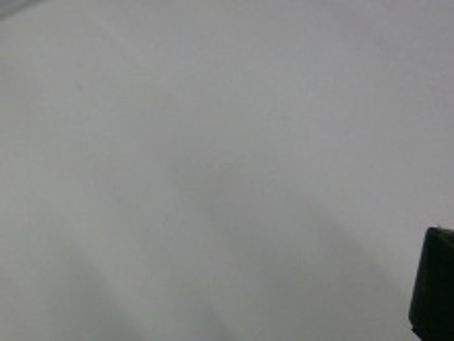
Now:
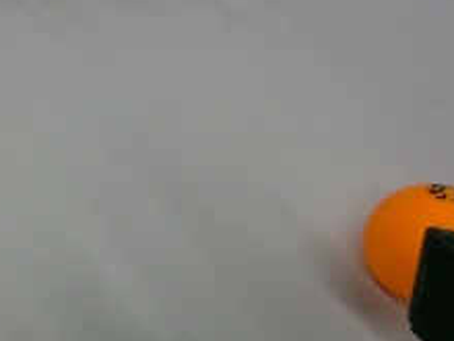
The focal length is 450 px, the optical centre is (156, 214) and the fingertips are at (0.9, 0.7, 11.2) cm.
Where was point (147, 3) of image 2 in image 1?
[249, 0]
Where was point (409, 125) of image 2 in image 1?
out of view
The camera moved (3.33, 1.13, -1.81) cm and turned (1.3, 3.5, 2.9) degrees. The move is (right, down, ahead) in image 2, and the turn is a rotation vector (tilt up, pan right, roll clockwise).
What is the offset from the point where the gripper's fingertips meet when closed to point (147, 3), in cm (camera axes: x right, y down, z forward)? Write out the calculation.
In image 1: (249, 0)
Lens distortion: small
With the camera's turn undone = (249, 0) rotated by (-1.3, -3.5, -2.9) degrees = (209, 11)
Shift in x = 209 − 147 = 62 px
Pixels from centre = 209 − 156 = 53 px
Depth = (focal length × move right − pixels from centre × move ahead) / shift = (450 × 3.33 − 53 × (-1.81)) / 62 = (1498.5 − (-95.93)) / 62 = 1594.43 / 62 = 25.7 cm
Right of the camera = (x − centre x) × depth / focal length = (147 − 156) × 25.7 / 450 = -0.5 cm
Down from the camera = (y − centre y) × depth / focal length = (3 − 214) × 25.7 / 450 = -12.1 cm
Offset = (right, down, depth) − fingertips = (-0.5, -12.1, 25.7) − (0.9, 0.7, 11.2) = (-1.4, -12.8, 14.5) cm
If I closed now, would that point be between the fingertips? no
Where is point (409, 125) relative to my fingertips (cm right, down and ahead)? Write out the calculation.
In image 1: out of view, so can't triangulate
Depth by eye ≈ 20.4 cm
Right of the camera = (x − centre x) × depth / focal length = (409 − 156) × 20.4 / 450 = 11.5 cm
Down from the camera = (y − centre y) × depth / focal length = (125 − 214) × 20.4 / 450 = -4.0 cm
Offset = (right, down, depth) − fingertips = (11.5, -4.0, 20.4) − (0.9, 0.7, 11.2) = (10.6, -4.7, 9.2) cm
If I closed now, would that point be between the fingertips? no
